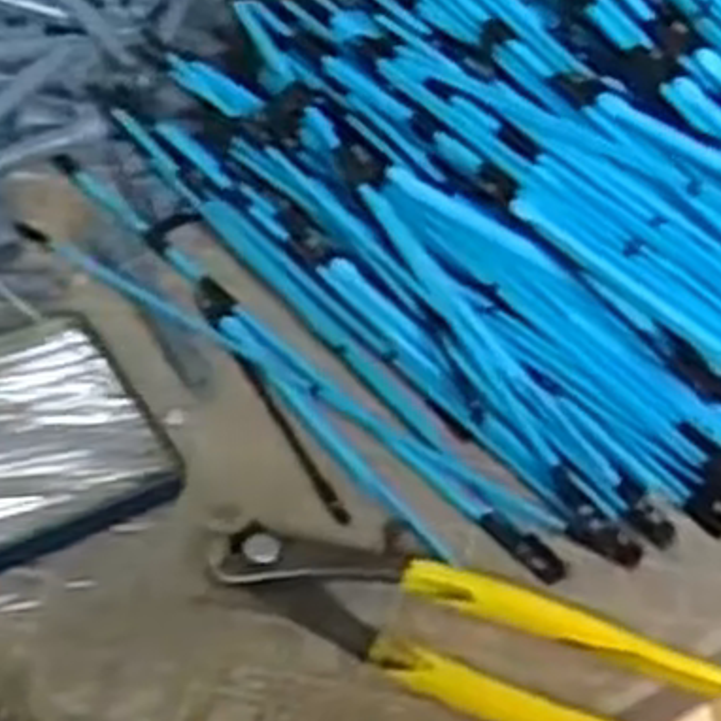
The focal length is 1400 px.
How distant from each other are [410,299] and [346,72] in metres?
0.098

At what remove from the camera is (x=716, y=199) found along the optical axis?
1.580 ft

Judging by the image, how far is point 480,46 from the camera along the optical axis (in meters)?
0.536

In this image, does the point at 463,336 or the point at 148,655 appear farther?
the point at 463,336

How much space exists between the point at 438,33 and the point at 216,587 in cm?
23.5

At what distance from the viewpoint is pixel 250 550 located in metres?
0.446

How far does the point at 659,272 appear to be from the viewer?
0.484 metres

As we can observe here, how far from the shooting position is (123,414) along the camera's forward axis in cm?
49.5

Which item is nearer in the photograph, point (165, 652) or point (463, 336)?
point (165, 652)

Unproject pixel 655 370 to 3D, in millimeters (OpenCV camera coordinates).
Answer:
(101, 4, 474)

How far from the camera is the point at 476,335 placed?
50.6 centimetres

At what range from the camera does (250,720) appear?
0.419 m

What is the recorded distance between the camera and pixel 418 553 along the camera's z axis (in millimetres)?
461

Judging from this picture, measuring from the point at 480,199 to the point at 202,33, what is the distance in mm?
210

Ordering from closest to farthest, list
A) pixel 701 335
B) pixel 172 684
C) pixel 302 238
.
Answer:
pixel 172 684 → pixel 701 335 → pixel 302 238

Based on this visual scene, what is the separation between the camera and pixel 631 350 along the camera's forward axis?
48.0 centimetres

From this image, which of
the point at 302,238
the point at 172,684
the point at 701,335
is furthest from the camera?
the point at 302,238

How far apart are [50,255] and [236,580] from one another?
0.179m

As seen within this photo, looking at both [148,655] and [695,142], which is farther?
[695,142]

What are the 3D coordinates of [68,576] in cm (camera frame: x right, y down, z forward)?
(-9.5, 7.0, 45.6)

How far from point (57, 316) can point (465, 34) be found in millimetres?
188

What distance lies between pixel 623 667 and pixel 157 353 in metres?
0.215

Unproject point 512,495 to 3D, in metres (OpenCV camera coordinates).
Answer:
(0.052, 0.046, 0.474)
